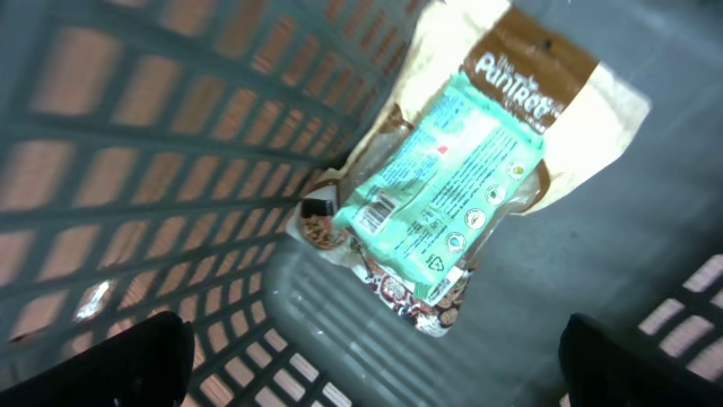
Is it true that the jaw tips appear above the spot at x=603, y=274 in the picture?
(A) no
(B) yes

(A)

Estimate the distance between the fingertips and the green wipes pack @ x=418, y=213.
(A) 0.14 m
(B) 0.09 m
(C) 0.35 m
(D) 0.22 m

(A)

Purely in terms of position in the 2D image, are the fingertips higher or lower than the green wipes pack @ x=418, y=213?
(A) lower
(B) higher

(A)

